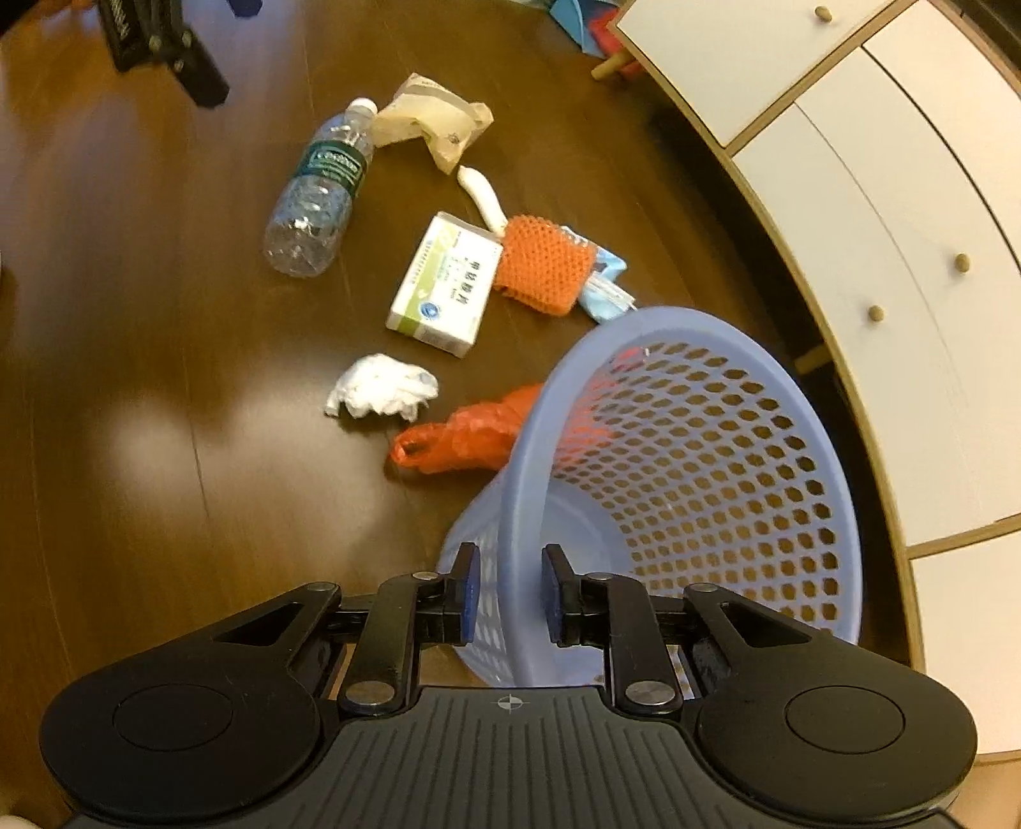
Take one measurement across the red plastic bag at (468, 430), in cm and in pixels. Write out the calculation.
True size ~ 4.6 cm
Edge pixels: (461, 407), (481, 468)
Size in the image = sqrt((481 - 461)**2 + (468 - 407)**2) = 64 px
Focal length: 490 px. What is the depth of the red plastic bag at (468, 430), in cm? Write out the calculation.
Distance = focal length * true size / size in the image = 490 * 4.6 / 64 = 35.2 cm
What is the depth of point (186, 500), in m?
0.28
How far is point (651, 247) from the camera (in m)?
0.59
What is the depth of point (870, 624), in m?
0.58
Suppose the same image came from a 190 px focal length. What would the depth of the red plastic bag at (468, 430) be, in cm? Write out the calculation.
Distance = focal length * true size / size in the image = 190 * 4.6 / 64 = 13.7 cm
